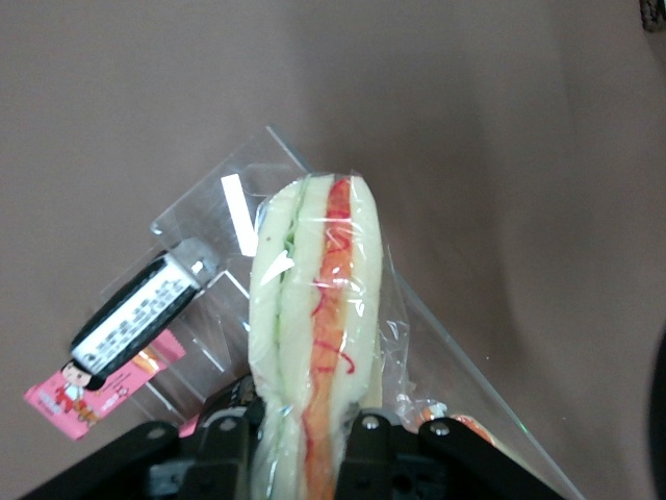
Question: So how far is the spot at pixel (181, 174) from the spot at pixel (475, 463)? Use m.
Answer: Looks like 0.312 m.

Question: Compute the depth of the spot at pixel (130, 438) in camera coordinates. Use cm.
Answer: I'd say 10.2 cm.

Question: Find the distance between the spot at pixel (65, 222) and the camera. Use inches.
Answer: The camera is 13.3 in from the spot at pixel (65, 222).

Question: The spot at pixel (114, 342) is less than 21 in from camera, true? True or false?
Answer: True

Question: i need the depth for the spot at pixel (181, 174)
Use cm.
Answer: Looks like 33.4 cm.

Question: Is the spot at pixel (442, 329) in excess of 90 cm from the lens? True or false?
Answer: False

